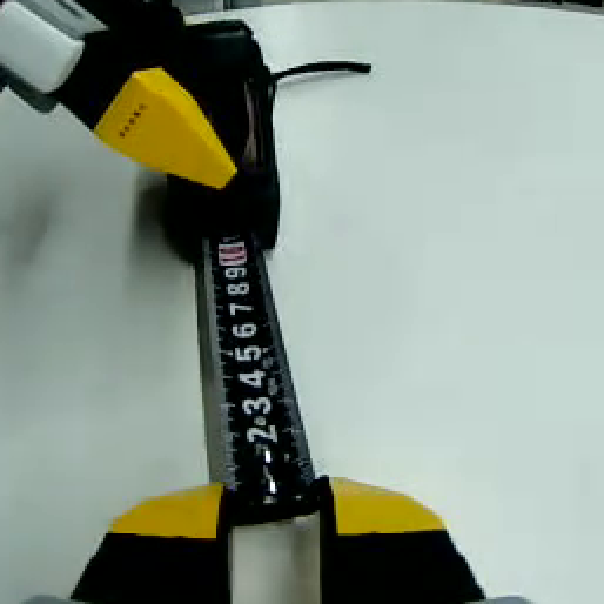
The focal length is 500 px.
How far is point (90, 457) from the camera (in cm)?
14.2
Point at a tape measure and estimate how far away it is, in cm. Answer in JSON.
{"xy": [259, 450], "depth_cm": 12.2}
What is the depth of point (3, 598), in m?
0.102
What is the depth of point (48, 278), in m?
0.206
